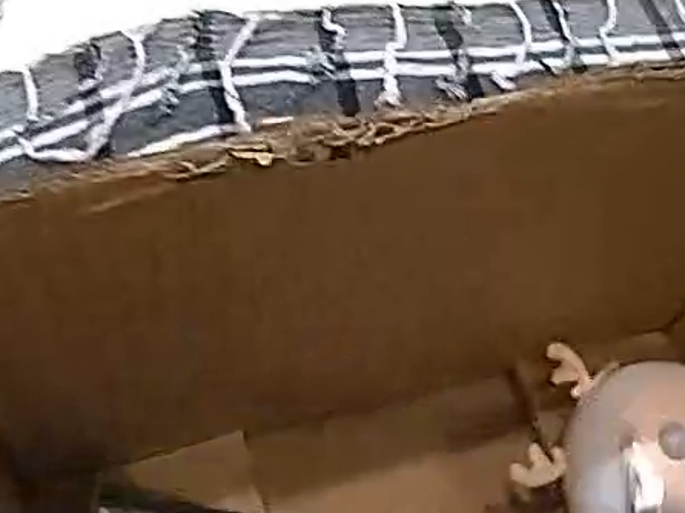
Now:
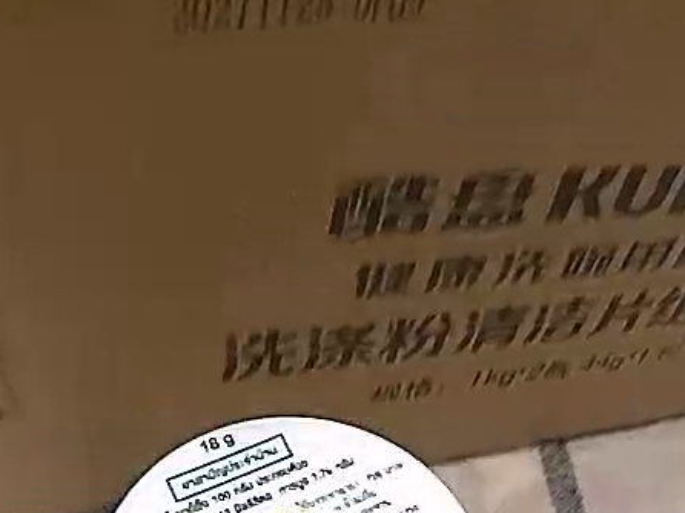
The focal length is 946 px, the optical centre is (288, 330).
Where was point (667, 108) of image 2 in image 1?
out of view
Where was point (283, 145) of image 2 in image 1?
out of view
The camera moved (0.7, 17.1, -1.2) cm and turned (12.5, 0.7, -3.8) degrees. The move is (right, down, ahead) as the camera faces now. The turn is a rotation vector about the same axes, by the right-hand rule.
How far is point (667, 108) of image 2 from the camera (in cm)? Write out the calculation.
Same point in image 1: out of view, so can't triangulate
Depth ≈ 13.9 cm
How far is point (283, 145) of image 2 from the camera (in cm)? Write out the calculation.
Same point in image 1: out of view, so can't triangulate
Depth ≈ 13.0 cm
